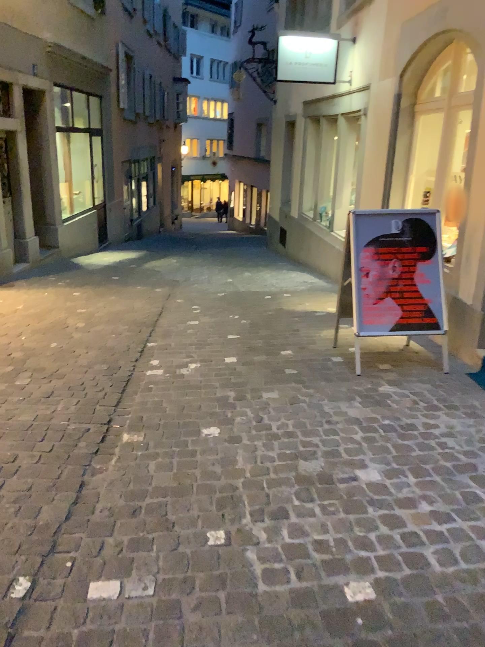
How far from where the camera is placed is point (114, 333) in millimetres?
4648

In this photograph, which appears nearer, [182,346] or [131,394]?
[131,394]

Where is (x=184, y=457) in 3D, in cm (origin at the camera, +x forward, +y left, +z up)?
(259, 28, -68)

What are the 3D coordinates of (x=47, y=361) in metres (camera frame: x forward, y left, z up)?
(3.87, 1.40, -0.32)

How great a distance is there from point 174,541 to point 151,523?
15cm

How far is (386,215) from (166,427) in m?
2.14

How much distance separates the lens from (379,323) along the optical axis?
367cm

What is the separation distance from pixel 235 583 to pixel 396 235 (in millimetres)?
2699

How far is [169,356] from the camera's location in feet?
13.4

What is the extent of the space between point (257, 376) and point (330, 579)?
193 cm

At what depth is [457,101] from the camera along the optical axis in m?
4.29

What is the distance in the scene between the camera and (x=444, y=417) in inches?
117

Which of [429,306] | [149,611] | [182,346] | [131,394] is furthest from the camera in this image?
[182,346]

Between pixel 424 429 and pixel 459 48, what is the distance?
121 inches

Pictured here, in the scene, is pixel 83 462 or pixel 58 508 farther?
pixel 83 462

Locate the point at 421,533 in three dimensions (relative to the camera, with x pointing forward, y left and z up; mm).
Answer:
(2012, -676, -813)

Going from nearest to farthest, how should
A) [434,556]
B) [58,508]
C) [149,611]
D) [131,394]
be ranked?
[149,611] < [434,556] < [58,508] < [131,394]

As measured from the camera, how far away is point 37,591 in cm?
175

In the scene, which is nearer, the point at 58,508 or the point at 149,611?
the point at 149,611

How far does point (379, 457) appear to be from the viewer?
8.36 feet

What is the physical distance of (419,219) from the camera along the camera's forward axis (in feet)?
12.4

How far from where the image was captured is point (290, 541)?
1985 mm

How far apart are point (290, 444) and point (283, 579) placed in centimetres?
92
